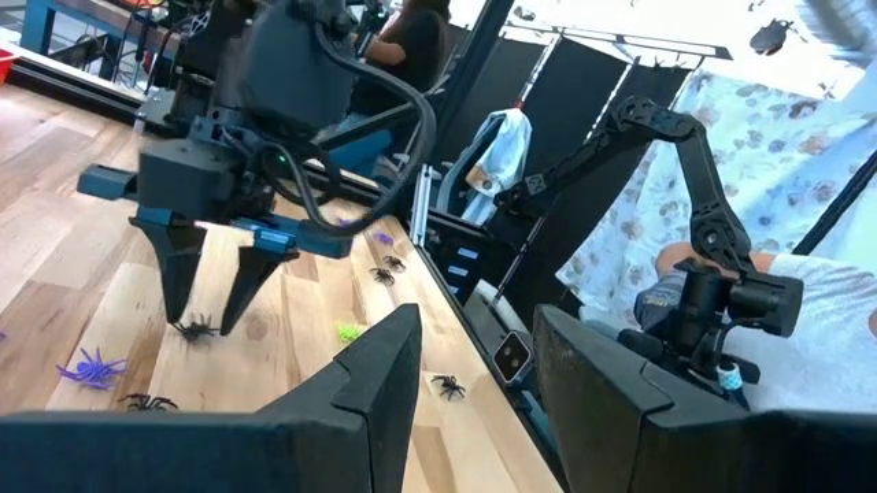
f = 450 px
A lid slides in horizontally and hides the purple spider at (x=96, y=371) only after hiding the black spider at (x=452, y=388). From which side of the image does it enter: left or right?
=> Right
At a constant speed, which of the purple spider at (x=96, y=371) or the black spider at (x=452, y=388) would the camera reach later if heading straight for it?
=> The black spider
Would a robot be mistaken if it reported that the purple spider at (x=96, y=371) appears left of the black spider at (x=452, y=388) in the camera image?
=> No
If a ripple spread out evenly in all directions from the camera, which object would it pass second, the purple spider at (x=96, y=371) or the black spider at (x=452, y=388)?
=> The black spider
